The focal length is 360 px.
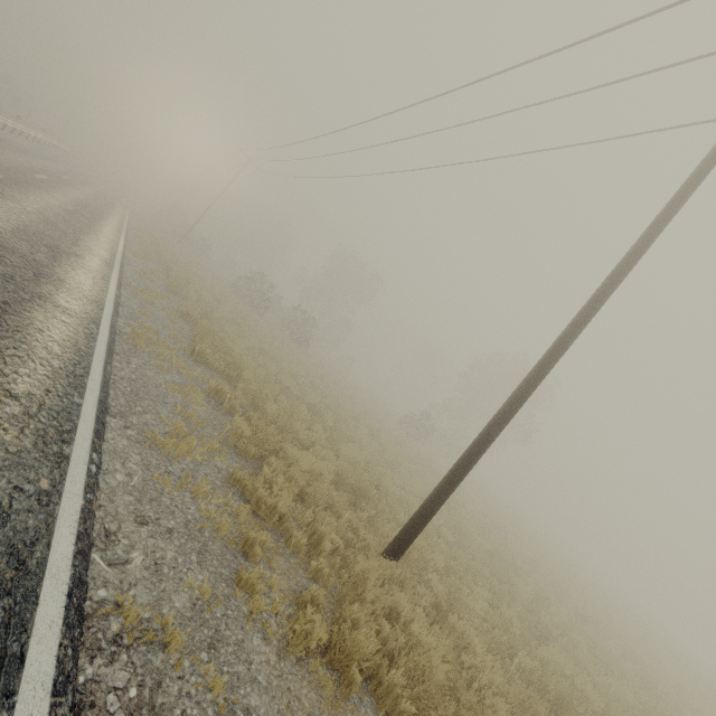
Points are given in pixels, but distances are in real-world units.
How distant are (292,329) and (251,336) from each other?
34.2ft

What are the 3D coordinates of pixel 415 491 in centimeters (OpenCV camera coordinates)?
(198, 460, 1230)

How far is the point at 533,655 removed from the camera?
7566 mm

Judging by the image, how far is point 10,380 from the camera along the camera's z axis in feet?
12.7

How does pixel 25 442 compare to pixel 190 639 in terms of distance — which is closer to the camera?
pixel 190 639

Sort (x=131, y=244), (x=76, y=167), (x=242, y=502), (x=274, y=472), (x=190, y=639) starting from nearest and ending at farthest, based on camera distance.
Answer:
(x=190, y=639)
(x=242, y=502)
(x=274, y=472)
(x=131, y=244)
(x=76, y=167)

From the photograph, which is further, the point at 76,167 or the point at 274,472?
the point at 76,167

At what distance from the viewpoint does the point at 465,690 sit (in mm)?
4730

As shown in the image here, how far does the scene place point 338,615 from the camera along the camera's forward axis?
4332 mm

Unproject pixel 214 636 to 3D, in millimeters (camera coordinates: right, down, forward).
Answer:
(-1287, 2489, 3205)

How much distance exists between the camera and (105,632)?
2623 millimetres

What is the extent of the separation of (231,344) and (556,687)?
11.3 meters

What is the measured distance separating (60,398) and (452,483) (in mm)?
5650

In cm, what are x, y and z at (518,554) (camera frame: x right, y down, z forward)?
(692, 846, 1542)

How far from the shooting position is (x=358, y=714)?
3.53 meters

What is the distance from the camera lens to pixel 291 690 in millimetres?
3260

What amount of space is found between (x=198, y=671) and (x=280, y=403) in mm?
8257

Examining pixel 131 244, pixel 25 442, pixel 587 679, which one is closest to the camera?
pixel 25 442

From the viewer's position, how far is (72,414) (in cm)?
416

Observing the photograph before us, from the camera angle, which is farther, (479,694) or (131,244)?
(131,244)
